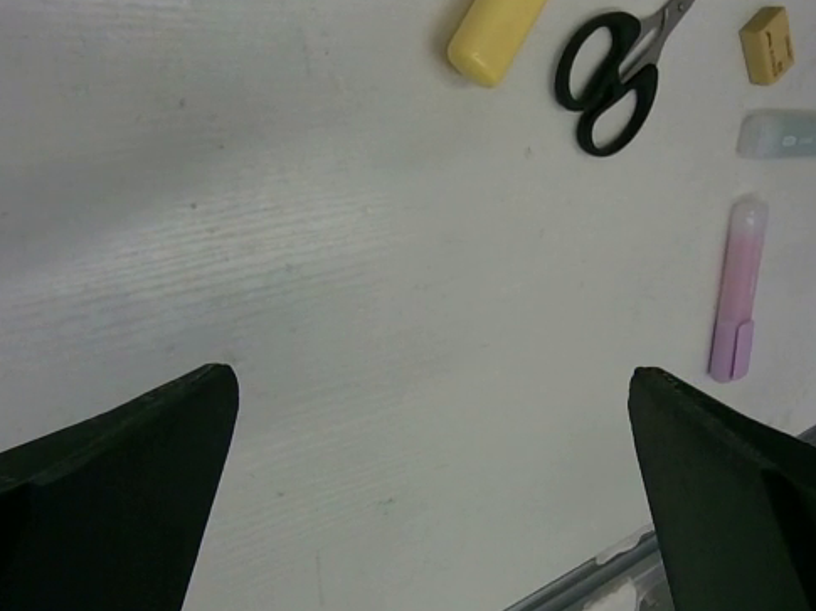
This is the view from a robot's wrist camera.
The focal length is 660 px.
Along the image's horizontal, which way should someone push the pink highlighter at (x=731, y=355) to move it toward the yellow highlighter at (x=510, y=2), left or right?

left

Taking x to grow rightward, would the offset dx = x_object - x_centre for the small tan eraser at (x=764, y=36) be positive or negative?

positive

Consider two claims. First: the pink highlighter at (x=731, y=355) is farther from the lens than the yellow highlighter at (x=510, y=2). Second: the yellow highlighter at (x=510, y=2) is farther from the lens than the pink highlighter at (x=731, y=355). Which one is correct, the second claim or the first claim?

the first claim

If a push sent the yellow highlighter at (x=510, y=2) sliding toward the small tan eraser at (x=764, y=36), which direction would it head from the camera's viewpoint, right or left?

right

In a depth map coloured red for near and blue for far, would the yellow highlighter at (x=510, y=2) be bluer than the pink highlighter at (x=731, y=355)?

no

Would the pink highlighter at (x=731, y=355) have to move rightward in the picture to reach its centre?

no

